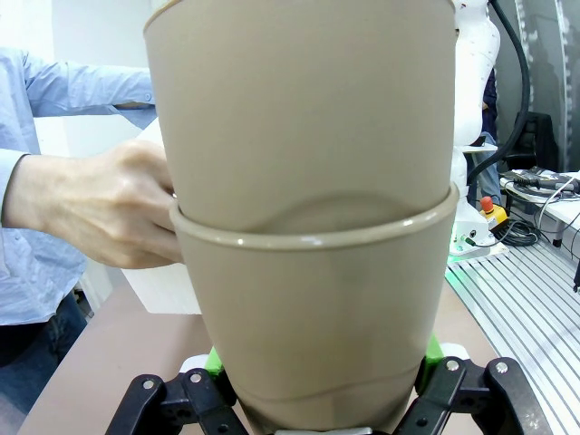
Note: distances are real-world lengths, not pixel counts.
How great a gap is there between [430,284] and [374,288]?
0.019 m

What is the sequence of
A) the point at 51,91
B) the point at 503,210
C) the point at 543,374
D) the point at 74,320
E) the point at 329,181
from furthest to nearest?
the point at 503,210 → the point at 74,320 → the point at 51,91 → the point at 543,374 → the point at 329,181

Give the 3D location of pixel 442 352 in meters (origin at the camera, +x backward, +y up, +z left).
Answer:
(-0.097, -0.044, -0.051)

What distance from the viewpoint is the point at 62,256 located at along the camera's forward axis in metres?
0.573

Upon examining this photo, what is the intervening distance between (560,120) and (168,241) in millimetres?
3413

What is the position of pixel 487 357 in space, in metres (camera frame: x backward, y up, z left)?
(-0.320, -0.160, -0.234)

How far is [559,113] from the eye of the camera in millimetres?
2189

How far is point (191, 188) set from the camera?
6.8cm

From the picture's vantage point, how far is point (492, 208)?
2.779 feet

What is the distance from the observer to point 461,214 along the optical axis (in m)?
0.784

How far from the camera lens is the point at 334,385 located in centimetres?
7.5

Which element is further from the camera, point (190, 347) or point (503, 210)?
point (503, 210)

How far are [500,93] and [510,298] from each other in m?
3.219

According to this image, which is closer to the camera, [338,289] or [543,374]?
[338,289]

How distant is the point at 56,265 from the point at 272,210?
0.696 m

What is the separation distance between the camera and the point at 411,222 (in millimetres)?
64

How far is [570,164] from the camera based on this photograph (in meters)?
2.184
